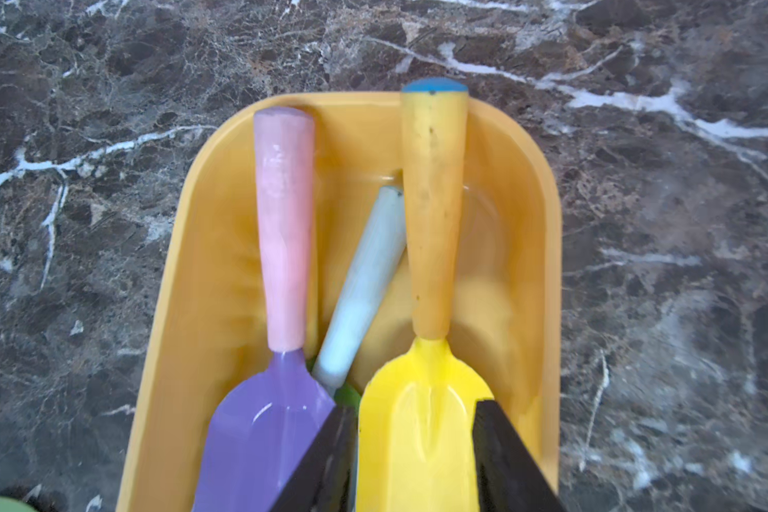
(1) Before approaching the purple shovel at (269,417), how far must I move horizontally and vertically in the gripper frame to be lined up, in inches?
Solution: Shift 2.5 in to the left and 2.1 in down.
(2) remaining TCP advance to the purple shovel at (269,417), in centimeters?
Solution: 4.1 cm more.
